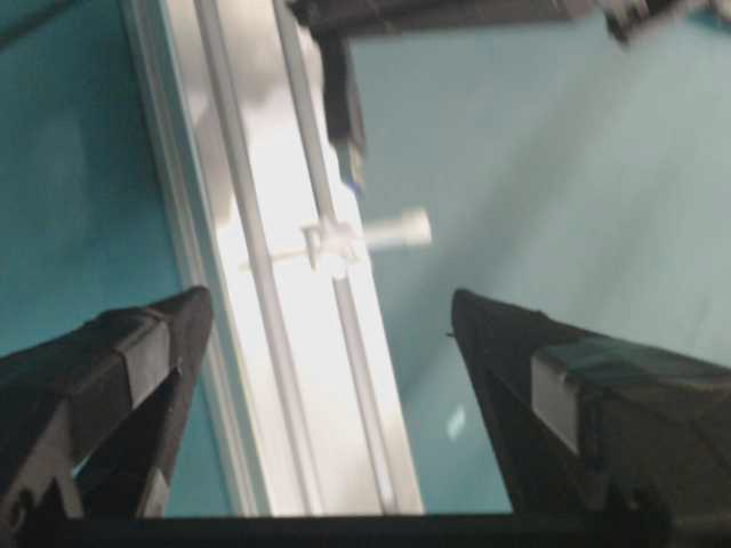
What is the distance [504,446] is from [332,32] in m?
0.13

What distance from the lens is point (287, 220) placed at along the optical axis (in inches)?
9.51

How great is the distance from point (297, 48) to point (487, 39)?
0.14m

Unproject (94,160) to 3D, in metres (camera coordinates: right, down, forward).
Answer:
(-0.084, -0.030, 0.232)

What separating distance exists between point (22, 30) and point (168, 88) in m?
0.05

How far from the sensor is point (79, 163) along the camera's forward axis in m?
0.23

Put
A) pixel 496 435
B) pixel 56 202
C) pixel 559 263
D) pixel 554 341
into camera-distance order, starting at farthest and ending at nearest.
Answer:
pixel 559 263, pixel 56 202, pixel 496 435, pixel 554 341

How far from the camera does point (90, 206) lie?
0.23 metres

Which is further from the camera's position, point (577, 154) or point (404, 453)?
point (577, 154)

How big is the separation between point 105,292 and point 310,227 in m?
0.07

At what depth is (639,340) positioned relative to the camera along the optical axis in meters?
0.40

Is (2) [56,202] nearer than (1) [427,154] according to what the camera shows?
Yes

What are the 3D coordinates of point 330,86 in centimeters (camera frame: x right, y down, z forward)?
(-0.8, -5.2, 22.3)

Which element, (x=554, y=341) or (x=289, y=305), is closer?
(x=554, y=341)

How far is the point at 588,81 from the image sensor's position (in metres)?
0.41

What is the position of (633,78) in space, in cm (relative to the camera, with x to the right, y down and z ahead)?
(16.5, -10.6, 43.5)

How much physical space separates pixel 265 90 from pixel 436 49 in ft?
0.40

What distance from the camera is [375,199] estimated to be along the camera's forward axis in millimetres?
302

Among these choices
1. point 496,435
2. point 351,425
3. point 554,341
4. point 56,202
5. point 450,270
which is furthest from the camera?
point 450,270

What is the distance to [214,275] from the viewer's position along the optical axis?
230 millimetres

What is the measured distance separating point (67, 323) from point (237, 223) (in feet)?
0.20

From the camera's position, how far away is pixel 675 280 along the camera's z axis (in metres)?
0.43

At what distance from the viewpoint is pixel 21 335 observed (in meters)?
0.21
